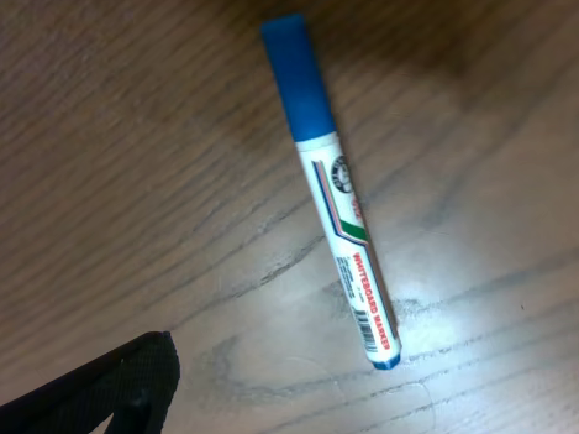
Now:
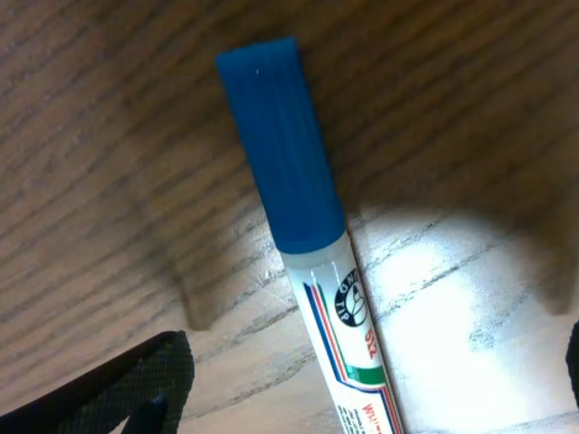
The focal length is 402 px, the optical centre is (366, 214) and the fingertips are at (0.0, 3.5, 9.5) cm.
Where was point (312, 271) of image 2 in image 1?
[316, 152]
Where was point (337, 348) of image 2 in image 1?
[335, 209]
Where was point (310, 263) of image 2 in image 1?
[314, 146]
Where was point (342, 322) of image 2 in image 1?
[336, 188]
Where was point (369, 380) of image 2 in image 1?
[356, 235]
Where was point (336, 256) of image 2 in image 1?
[330, 142]
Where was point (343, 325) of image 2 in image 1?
[337, 191]
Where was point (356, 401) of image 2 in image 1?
[348, 250]
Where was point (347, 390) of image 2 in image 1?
[342, 241]
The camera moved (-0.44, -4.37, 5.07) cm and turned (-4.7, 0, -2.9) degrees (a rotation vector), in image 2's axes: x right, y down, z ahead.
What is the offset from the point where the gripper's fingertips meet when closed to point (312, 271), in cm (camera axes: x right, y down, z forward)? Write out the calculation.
Match in image 1: (316, 152)
Lens distortion: small
Without the rotation = (316, 152) rotated by (4.7, 0, 2.9) degrees = (319, 115)
Shift in y = 115 - 271 = -156 px
Pixels from centre = 115 - 214 = -99 px
Depth = (focal length * move down - pixels from centre * move ahead) / shift = (402 * (-4.37) - (-99) * 5.07) / (-156) = (-1756.74 - (-501.93)) / (-156) = -1254.81 / (-156) = 8.0 cm
Right of the camera = (x - centre x) * depth / focal length = (312 - 366) * 8.0 / 402 = -1.1 cm
Down from the camera = (y - centre y) * depth / focal length = (271 - 214) * 8.0 / 402 = 1.1 cm
Offset = (right, down, depth) - fingertips = (-1.1, 1.1, 8.0) - (0.0, 3.5, 9.5) = (-1.1, -2.4, -1.5) cm
If I closed now, would that point be between the fingertips? no
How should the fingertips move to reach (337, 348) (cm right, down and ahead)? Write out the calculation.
Match in image 1: (335, 209)
Lens distortion: small
Without the rotation = (335, 209) rotated by (4.7, 0, 2.9) degrees = (336, 174)
Shift in y = 174 - 348 = -174 px
Pixels from centre = 174 - 214 = -40 px
Depth = (focal length * move down - pixels from centre * move ahead) / shift = (402 * (-4.37) - (-40) * 5.07) / (-174) = (-1756.74 - (-202.8)) / (-174) = -1553.94 / (-174) = 8.9 cm
Right of the camera = (x - centre x) * depth / focal length = (337 - 366) * 8.9 / 402 = -0.6 cm
Down from the camera = (y - centre y) * depth / focal length = (348 - 214) * 8.9 / 402 = 3.0 cm
Offset = (right, down, depth) - fingertips = (-0.6, 3.0, 8.9) - (0.0, 3.5, 9.5) = (-0.6, -0.5, -0.6) cm
If I closed now, would that point be between the fingertips? yes
